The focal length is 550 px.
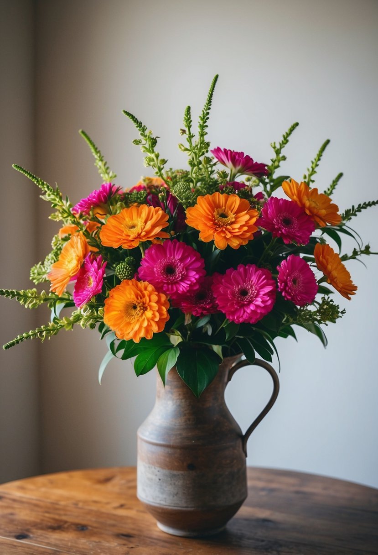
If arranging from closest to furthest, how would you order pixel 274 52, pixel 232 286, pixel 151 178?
pixel 232 286 < pixel 151 178 < pixel 274 52

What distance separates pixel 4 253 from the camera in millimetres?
1791

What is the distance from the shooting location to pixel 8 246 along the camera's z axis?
5.94ft

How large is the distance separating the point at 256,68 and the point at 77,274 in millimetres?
1197

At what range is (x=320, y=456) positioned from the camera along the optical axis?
176cm

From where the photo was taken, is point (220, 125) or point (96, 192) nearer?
point (96, 192)

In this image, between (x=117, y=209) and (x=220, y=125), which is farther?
(x=220, y=125)

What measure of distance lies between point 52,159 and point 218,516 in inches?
55.9

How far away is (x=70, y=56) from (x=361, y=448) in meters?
1.63

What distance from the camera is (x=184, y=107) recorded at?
1.83 metres

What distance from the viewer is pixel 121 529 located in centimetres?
99

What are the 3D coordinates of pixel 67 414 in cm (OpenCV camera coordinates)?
(-43, 49, 197)

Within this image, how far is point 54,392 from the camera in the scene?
1.97 meters

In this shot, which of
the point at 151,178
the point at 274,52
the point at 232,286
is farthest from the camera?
the point at 274,52

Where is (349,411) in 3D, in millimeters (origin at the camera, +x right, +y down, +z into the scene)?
(503, 417, 1723)

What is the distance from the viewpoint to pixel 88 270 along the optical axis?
84 cm

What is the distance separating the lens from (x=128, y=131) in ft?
6.18

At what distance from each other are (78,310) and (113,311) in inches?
3.9

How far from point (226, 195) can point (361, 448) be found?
1208 mm

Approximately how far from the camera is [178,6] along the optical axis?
72.1 inches

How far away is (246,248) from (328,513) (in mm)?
580

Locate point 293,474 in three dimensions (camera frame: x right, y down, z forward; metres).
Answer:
(0.25, 0.47, 1.31)
